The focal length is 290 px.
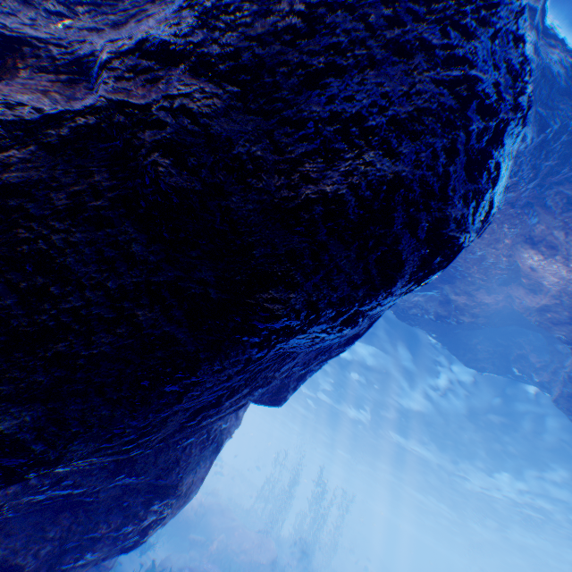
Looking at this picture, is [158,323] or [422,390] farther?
[422,390]

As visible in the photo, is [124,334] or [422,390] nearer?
[124,334]

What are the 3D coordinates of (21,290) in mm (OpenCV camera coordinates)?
(-1298, 20, 1401)

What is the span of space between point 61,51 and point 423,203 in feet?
8.21

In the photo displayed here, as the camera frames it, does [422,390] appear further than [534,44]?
Yes

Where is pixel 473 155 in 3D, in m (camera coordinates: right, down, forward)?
(1.12, -0.79, 1.72)

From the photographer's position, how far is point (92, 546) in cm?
340

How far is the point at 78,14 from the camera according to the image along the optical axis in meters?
2.23

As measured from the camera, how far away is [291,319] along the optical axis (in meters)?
1.72

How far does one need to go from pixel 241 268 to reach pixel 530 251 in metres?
6.91

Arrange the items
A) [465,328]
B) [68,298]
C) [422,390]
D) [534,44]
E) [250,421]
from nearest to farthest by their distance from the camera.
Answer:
1. [68,298]
2. [534,44]
3. [465,328]
4. [422,390]
5. [250,421]

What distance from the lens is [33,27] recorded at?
6.56 feet

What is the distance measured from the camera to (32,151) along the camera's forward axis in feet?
4.66

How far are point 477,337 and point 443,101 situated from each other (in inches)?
433

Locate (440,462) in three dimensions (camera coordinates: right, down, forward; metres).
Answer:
(12.71, 14.55, 23.58)

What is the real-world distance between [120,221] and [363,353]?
17123 millimetres

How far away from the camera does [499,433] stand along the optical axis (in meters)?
15.7

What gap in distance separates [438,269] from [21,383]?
8.07 ft

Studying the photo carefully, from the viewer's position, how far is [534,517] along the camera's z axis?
21.6 m

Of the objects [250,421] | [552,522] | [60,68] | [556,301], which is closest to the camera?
[60,68]

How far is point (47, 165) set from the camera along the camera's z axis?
1441 mm

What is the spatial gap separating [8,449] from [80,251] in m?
1.10

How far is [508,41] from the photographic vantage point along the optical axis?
166 cm
